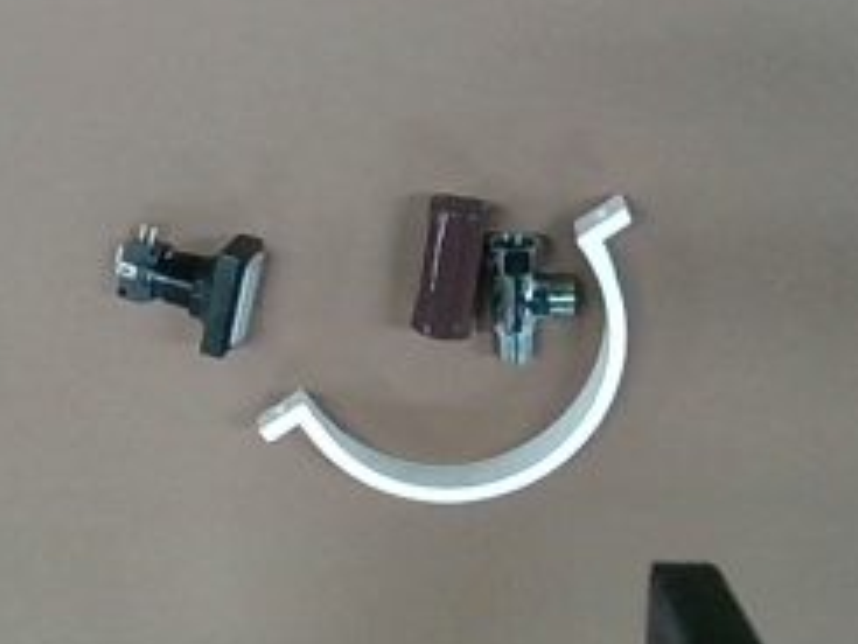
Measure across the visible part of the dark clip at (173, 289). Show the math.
True span ≈ 6.5 cm
Edge pixels: (117, 283), (253, 298)
Apparent span = √((253 − 117)² + (298 − 283)²) = 137 px
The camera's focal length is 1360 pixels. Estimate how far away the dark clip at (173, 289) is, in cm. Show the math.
Distance = focal length × true span / apparent span = 1360 × 6.5 / 137 = 64.5 cm
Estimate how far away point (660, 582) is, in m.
0.149
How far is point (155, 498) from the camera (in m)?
0.663
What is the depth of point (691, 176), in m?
0.618
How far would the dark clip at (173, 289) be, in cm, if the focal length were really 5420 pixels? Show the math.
Distance = focal length × true span / apparent span = 5420 × 6.5 / 137 = 257.2 cm
